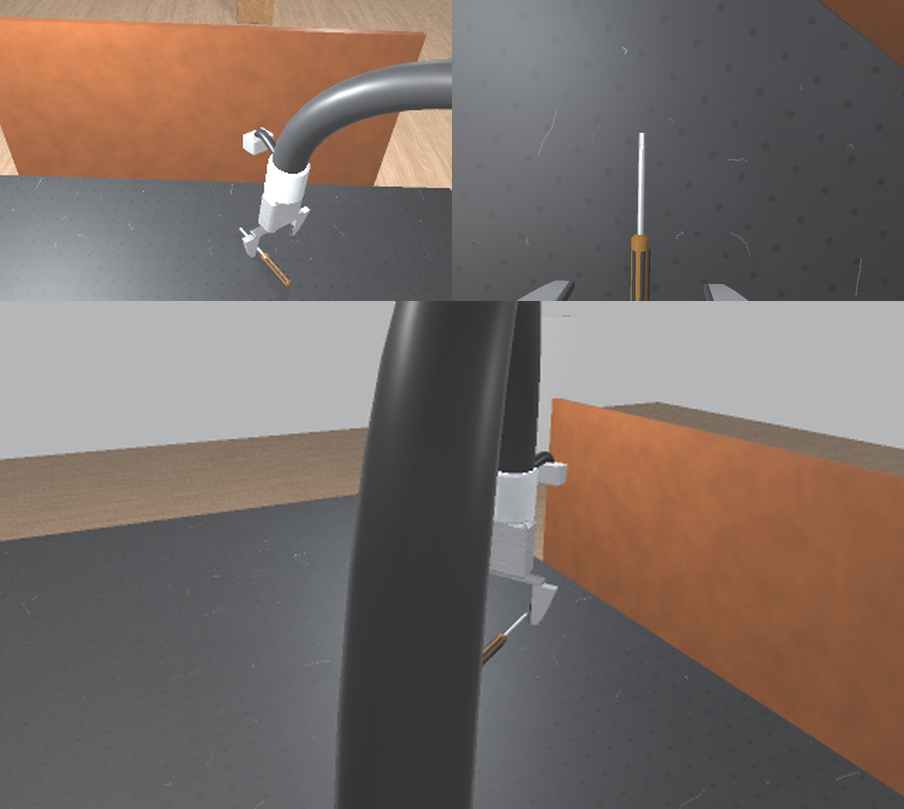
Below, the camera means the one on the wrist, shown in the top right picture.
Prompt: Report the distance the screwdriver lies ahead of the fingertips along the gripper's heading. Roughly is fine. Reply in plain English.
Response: The along-axis distance from the fingertips to the screwdriver works out to 3 cm.

